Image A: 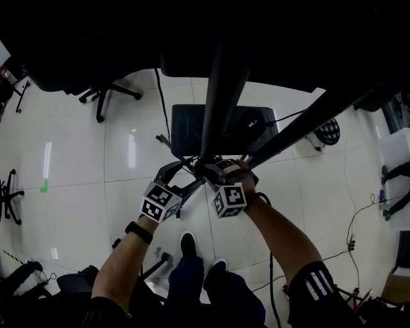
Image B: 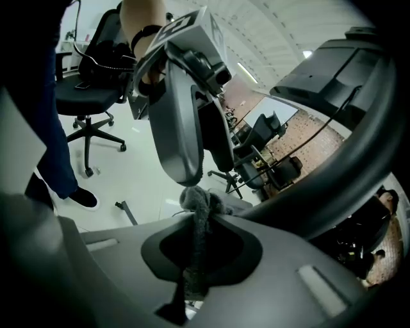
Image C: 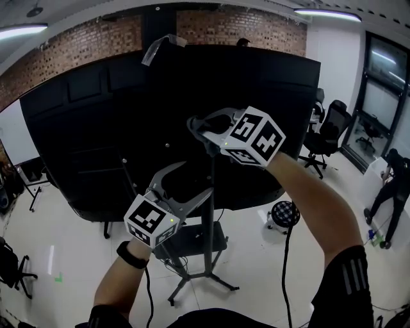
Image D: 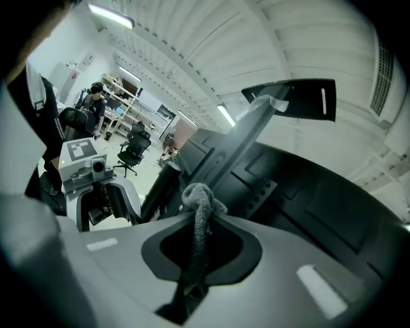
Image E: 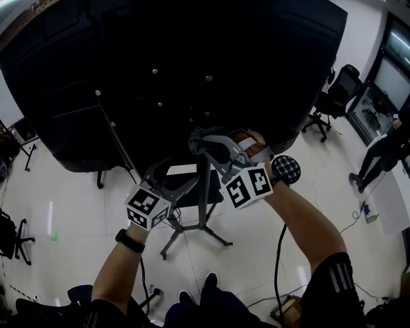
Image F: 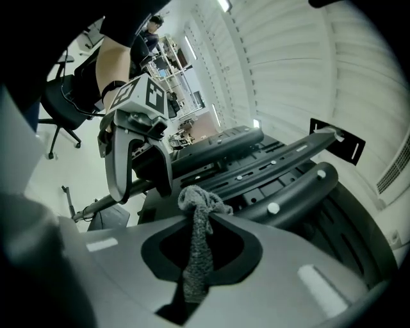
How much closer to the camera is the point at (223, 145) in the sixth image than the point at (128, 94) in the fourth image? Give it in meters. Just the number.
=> 2.876
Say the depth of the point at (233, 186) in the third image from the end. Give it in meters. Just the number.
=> 0.234
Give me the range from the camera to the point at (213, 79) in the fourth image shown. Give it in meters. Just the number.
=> 1.619
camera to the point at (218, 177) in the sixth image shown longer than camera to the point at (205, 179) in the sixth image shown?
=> no
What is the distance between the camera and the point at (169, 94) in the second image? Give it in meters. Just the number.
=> 0.054
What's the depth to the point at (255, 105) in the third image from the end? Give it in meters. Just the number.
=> 0.166
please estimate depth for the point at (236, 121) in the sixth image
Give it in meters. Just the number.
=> 3.657
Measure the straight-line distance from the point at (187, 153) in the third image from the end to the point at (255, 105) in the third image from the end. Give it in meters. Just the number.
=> 0.454
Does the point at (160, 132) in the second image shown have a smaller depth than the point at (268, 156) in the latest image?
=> yes
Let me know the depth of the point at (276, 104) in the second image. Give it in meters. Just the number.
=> 1.644
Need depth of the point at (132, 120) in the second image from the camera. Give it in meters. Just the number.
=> 0.985
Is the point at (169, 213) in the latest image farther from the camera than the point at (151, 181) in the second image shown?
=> no
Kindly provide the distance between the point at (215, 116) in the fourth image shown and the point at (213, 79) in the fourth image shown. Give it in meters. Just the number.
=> 1.724
